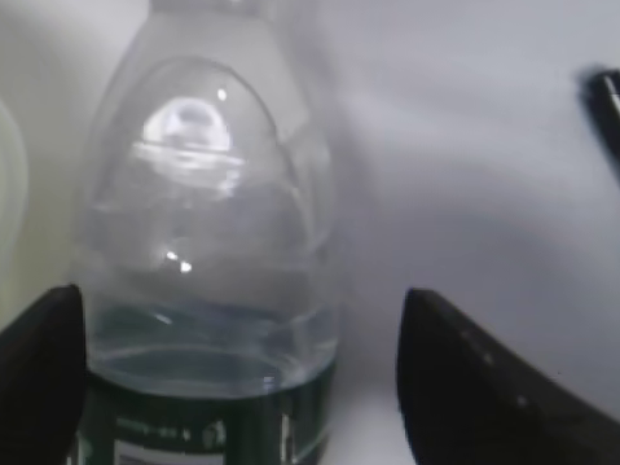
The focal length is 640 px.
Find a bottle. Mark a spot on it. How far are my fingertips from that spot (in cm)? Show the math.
Where the fingertips would meet: pixel (241, 353), depth ~ 12.0 cm
Bottle: pixel (205, 220), depth ~ 15.3 cm
Ahead = object depth - fingertip depth = 15.3 - 12.0 = 3.3 cm
Right of the fingertips ~ -0.8 cm
Down from the fingertips ~ -2.2 cm
Distance = sqrt(ahead**2 + right**2 + down**2) = sqrt(3.3**2 + (-0.8)**2 + (-2.2)**2) = 4.0 cm
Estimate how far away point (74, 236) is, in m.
0.176
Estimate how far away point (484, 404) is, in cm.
8.5
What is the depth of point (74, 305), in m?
0.112
